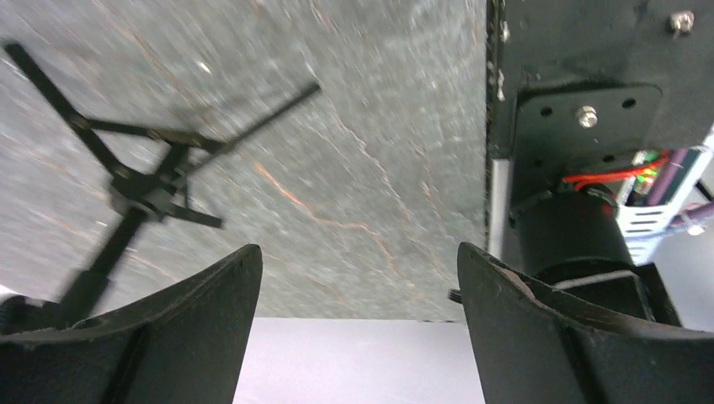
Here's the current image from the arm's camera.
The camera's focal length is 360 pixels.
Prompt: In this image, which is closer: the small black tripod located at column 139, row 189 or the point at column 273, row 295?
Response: small black tripod located at column 139, row 189

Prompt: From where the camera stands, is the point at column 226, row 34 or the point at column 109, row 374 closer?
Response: point at column 109, row 374

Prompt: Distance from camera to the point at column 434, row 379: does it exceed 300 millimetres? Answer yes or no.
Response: yes

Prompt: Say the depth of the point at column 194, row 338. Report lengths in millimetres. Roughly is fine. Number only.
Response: 87

